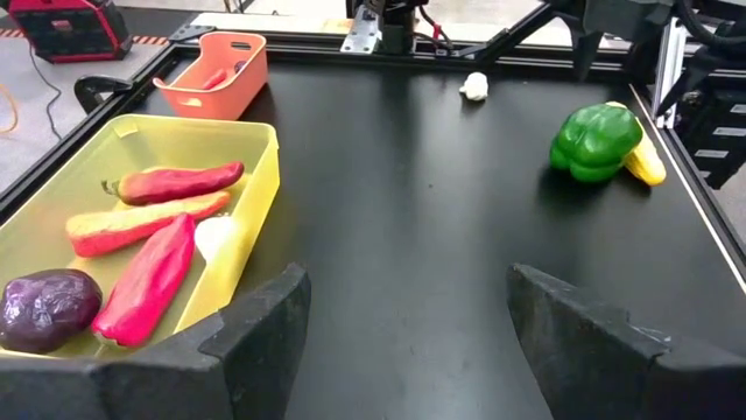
Please state where the pepper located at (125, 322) is relative to the camera as three numbers (x, y, z) in centimeters, using axes x right, y down, z forward.
-19.3, 8.3, 28.7
Tell me where the purple beet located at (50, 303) is, measured from the fingertips: x, y, z in centimeters, camera axes x right, y down, z forward.
-24.9, 4.7, 16.4
